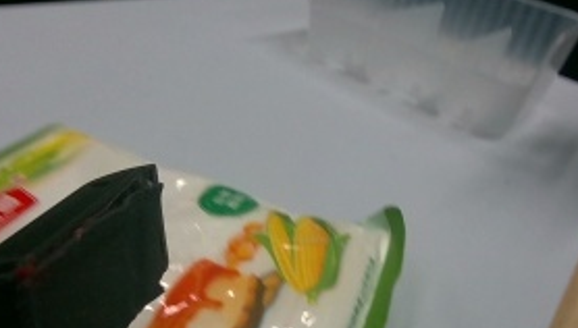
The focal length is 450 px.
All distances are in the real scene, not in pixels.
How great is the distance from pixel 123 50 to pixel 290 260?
302 mm

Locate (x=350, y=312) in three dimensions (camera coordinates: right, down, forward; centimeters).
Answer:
(2.2, 5.3, 15.9)

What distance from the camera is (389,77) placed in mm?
393

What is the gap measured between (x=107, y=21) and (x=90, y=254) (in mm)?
435

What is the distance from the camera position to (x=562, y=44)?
0.35m

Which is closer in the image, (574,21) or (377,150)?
(377,150)

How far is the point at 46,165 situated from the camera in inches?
8.59

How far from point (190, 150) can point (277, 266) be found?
0.14m

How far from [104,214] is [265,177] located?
202 millimetres

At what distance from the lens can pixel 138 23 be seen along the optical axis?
0.46 metres

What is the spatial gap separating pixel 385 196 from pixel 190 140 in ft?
0.42

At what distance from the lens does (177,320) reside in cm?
14.8

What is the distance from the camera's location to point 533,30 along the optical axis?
40.9 centimetres

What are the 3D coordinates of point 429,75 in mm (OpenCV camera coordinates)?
(117, -73, 363)

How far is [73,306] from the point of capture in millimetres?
64

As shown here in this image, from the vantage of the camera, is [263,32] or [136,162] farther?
[263,32]

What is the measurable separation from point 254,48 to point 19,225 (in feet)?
1.01

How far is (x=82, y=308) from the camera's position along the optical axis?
0.07 m

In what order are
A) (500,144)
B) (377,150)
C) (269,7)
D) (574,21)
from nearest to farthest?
(377,150) < (500,144) < (574,21) < (269,7)

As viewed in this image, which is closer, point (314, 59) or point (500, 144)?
point (500, 144)

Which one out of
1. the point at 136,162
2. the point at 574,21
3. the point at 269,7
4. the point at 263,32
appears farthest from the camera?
the point at 269,7

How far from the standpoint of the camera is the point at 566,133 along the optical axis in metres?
0.39

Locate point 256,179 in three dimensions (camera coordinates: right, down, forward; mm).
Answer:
(-18, 9, 271)
